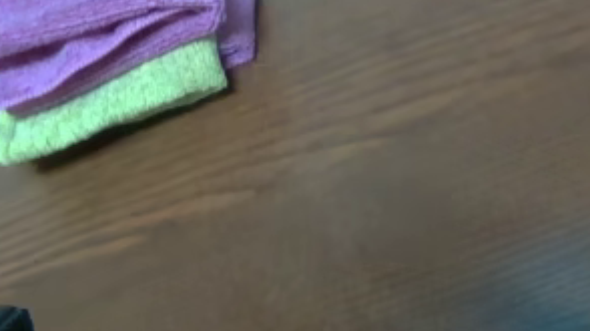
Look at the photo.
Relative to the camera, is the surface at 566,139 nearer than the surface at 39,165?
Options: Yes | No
Yes

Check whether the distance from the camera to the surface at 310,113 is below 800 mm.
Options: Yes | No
Yes

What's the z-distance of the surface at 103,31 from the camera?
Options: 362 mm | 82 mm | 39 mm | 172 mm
362 mm

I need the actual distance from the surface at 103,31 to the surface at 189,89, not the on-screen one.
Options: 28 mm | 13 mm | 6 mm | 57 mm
57 mm

